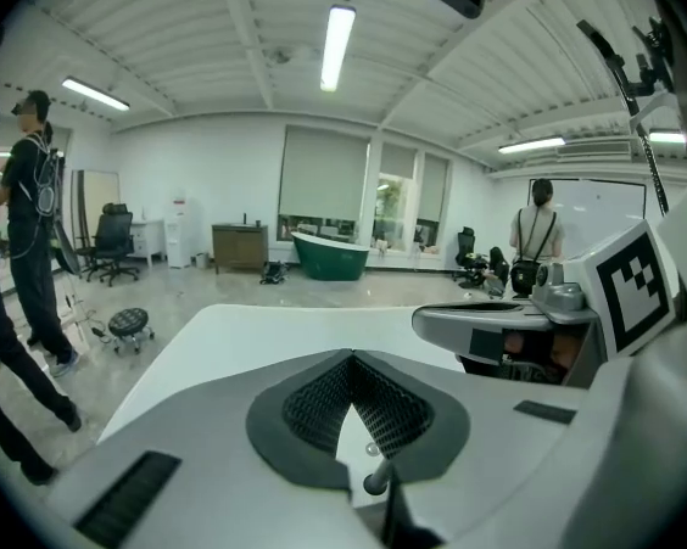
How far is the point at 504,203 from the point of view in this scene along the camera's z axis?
3206mm

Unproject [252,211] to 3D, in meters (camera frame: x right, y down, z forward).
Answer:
(-1.544, -1.056, 2.843)

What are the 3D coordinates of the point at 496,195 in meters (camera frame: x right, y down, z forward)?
(3.658, -1.841, 3.398)

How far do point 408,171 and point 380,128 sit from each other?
969 millimetres

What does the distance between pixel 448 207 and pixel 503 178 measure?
174.5 centimetres

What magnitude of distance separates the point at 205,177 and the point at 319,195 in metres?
2.04

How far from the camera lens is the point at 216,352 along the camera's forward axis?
53.0 centimetres

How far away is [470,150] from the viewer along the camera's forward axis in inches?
111.21

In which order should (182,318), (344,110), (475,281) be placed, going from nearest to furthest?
1. (182,318)
2. (344,110)
3. (475,281)

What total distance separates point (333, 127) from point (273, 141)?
104.9 centimetres

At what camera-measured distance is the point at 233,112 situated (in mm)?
2185

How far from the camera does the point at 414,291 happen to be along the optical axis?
9.025 feet

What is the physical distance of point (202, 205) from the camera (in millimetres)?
2601

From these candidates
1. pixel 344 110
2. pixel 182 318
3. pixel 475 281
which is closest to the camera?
pixel 182 318

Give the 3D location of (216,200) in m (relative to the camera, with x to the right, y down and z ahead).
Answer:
(-2.171, -1.228, 2.636)

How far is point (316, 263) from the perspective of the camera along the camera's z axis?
2.66 m

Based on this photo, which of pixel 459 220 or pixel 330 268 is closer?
pixel 330 268

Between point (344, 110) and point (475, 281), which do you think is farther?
point (475, 281)

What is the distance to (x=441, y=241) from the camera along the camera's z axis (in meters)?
3.61

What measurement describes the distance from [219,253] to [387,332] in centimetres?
261.5

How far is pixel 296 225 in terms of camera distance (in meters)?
3.18

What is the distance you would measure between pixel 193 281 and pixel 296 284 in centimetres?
143.9

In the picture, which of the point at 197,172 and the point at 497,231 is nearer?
the point at 197,172
